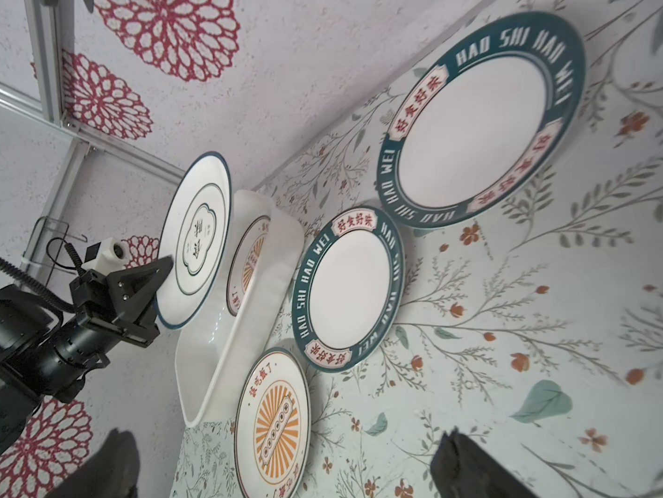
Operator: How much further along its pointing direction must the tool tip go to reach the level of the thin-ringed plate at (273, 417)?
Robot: Around 8.9 in forward.
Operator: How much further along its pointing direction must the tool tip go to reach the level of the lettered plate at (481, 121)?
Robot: Around 9.3 in forward.
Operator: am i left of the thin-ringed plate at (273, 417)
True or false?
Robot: False.
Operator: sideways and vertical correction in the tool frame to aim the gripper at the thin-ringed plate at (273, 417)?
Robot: The gripper should go 0.9 in left and 10.1 in down.
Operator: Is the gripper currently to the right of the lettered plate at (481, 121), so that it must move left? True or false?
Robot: False.
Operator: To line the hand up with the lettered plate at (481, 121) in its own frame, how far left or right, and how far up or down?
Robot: To center the lettered plate at (481, 121) on the tool axis, the gripper moves 6.6 in right and 2.9 in up.
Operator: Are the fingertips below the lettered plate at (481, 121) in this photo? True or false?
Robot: True.
